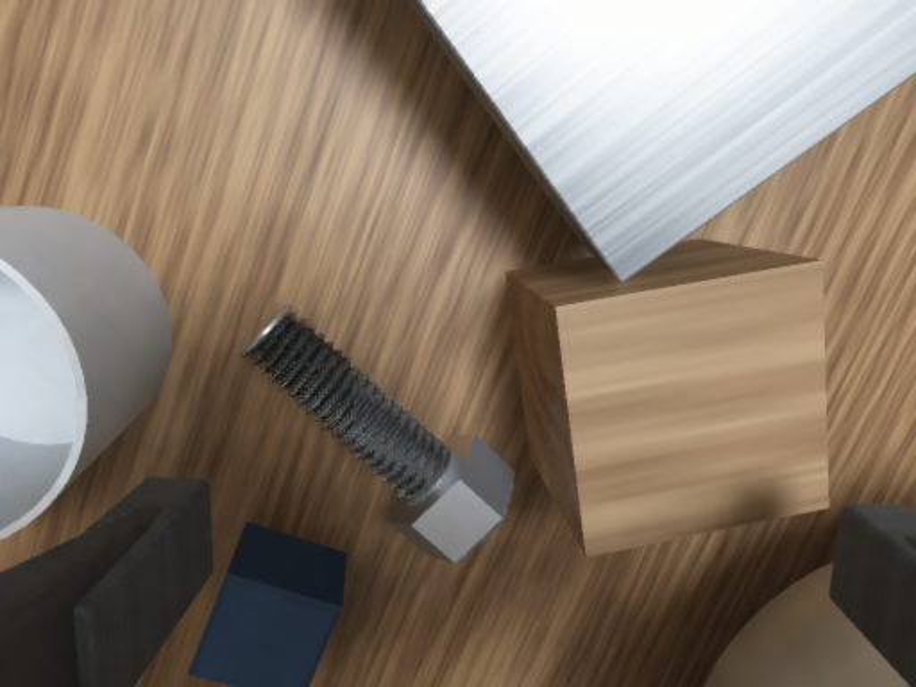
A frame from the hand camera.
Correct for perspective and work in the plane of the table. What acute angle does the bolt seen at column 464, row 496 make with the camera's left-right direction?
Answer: Approximately 46°
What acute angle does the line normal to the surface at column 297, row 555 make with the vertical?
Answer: Approximately 90°
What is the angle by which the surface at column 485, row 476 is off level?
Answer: Approximately 60°
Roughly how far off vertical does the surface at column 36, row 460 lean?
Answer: Approximately 0°
